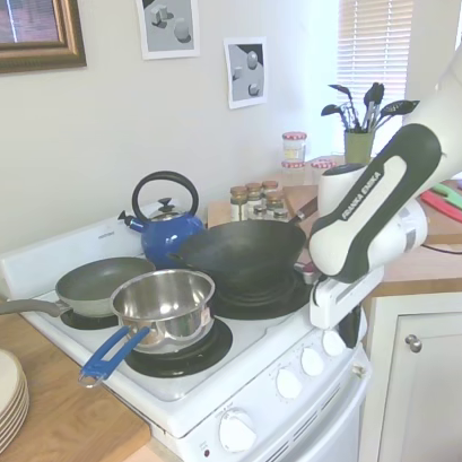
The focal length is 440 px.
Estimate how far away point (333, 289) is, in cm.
71.7
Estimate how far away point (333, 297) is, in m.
0.721
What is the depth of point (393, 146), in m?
0.492
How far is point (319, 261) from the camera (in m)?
0.616
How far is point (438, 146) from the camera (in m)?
0.456
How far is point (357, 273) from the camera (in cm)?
58.5
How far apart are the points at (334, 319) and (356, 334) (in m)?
0.113
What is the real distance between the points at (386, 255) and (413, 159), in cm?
16.6
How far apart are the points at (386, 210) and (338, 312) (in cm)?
27.4
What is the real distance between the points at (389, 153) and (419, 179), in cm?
4.5
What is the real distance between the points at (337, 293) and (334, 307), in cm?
2.5
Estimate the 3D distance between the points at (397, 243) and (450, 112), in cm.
20.1
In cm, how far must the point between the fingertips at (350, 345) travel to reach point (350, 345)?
1.3
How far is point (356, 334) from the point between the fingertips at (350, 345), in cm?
2.8
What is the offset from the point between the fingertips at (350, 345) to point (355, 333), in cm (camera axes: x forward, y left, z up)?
-2.0, -0.2, 2.6
